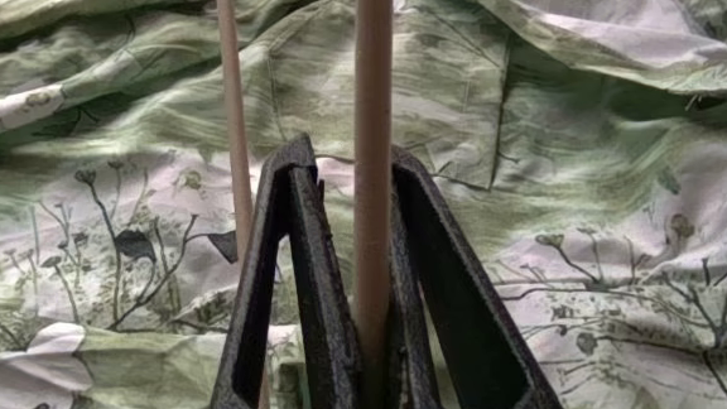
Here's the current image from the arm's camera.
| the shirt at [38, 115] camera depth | 39.0 centimeters |
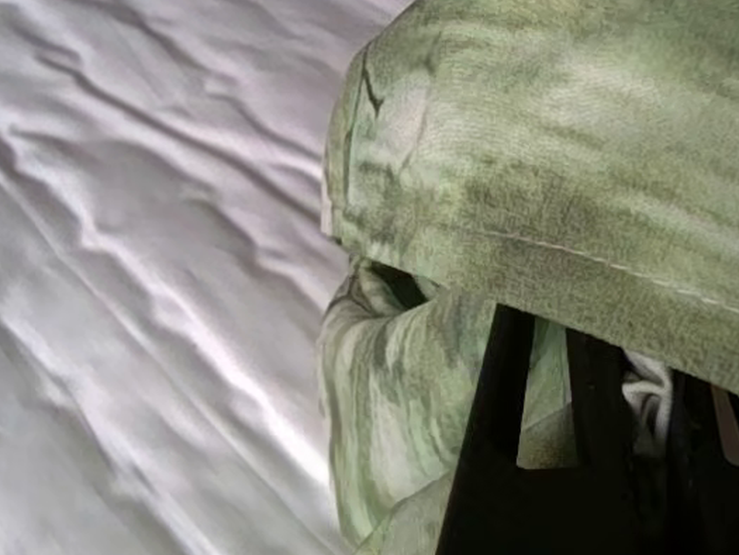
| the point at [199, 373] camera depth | 48.2 centimeters |
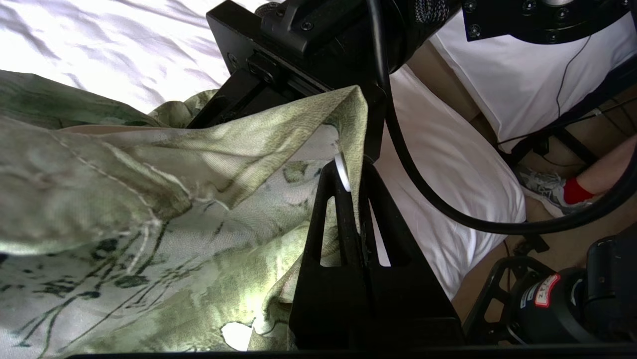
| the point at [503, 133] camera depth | 109.4 centimeters |
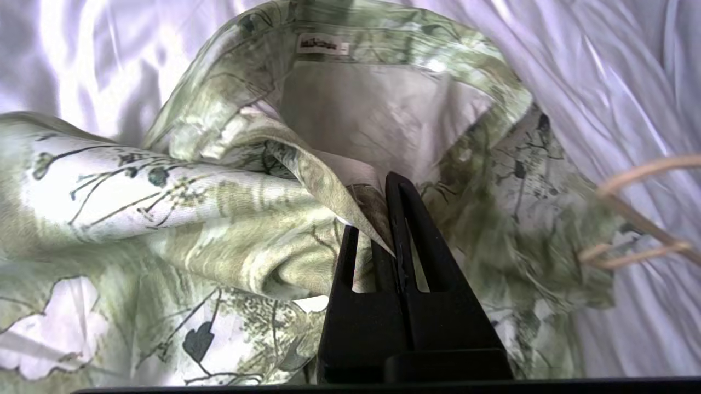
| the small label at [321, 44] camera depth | 28.3 centimeters |
